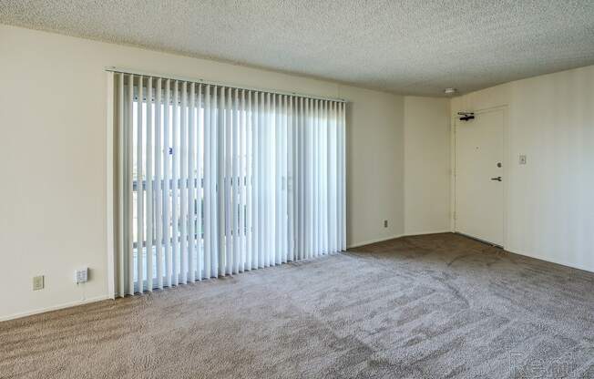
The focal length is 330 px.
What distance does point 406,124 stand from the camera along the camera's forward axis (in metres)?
5.65

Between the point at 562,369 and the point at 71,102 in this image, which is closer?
the point at 562,369

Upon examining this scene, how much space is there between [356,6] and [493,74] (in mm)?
2760

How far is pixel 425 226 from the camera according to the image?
231 inches

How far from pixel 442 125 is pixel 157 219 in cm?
494

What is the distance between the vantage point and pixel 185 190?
3438mm

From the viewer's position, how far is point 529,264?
415cm

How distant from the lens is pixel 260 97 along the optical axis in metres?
3.94

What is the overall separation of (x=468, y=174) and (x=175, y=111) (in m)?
4.74

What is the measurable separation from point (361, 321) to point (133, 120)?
2.74 meters

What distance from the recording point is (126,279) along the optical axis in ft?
10.6

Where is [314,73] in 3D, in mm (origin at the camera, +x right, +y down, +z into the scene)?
(222, -1453, 4160)

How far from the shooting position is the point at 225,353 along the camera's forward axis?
7.32 ft

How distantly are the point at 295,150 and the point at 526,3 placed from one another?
2629 mm

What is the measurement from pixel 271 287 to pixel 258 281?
210 mm

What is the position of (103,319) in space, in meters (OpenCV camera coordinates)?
(-1.59, 1.07, 2.73)

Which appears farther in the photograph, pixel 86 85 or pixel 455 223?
pixel 455 223

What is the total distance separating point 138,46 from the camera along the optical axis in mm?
3211

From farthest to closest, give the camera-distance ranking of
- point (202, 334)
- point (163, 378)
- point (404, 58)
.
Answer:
point (404, 58)
point (202, 334)
point (163, 378)

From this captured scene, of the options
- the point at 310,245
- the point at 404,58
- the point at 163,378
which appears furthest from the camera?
the point at 310,245

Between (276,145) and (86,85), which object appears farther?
(276,145)

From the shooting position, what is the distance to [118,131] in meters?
3.12

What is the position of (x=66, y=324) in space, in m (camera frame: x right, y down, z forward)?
(-1.83, 1.07, 2.64)
